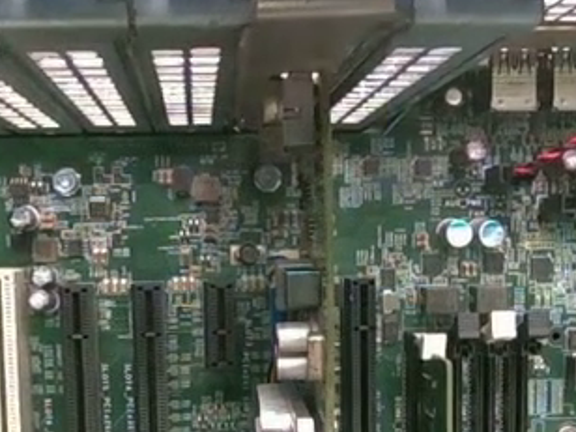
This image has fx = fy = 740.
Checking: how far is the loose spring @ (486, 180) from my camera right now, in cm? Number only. not visible
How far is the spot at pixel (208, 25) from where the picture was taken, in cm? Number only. 11.4
